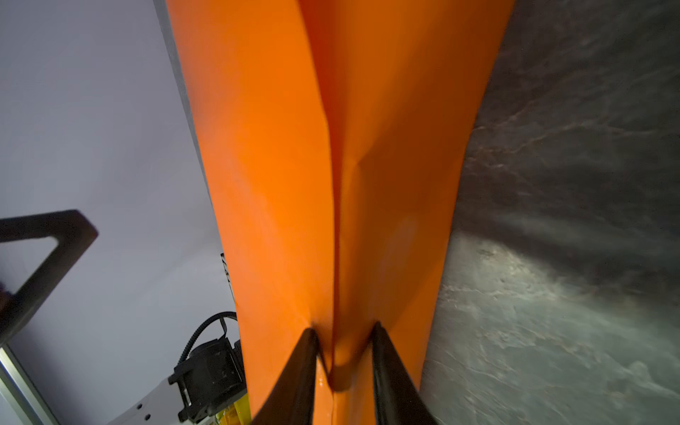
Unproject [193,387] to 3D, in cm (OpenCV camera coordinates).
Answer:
(-20.7, 23.6, 32.7)

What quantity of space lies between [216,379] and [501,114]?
0.431 metres

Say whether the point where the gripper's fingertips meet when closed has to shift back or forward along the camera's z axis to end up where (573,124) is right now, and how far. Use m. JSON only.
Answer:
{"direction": "back", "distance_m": 0.017}

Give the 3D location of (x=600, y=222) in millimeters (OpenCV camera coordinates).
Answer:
(85, 6, 78)

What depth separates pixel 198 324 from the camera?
0.622m

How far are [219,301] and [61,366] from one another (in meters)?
0.297

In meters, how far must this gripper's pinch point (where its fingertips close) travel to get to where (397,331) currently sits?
0.029

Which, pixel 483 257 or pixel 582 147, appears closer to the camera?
pixel 582 147

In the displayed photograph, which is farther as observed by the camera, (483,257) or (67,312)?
(67,312)

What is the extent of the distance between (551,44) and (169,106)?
0.638 m

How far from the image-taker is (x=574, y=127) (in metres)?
0.077

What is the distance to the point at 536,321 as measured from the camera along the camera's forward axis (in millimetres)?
101

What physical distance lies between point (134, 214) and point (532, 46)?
67.1cm

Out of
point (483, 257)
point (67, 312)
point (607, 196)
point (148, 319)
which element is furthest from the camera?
point (148, 319)

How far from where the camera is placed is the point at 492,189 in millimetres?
100

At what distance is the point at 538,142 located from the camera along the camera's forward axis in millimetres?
84

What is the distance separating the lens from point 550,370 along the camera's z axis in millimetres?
102

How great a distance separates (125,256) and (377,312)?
0.649 meters

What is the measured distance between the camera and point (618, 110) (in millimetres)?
69

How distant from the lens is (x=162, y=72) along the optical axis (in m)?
0.495

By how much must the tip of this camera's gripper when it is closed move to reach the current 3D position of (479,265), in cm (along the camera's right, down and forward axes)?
(6.5, -2.3, 1.9)

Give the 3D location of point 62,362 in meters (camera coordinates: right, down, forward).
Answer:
(-0.583, 0.306, 0.493)

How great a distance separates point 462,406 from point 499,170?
139 millimetres

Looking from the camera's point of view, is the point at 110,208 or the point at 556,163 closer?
the point at 556,163

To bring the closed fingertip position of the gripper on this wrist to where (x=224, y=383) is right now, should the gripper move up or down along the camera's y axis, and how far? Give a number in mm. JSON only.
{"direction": "down", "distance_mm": 185}

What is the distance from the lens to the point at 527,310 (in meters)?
0.103

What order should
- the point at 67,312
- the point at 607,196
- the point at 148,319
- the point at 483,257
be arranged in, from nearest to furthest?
the point at 607,196 < the point at 483,257 < the point at 67,312 < the point at 148,319
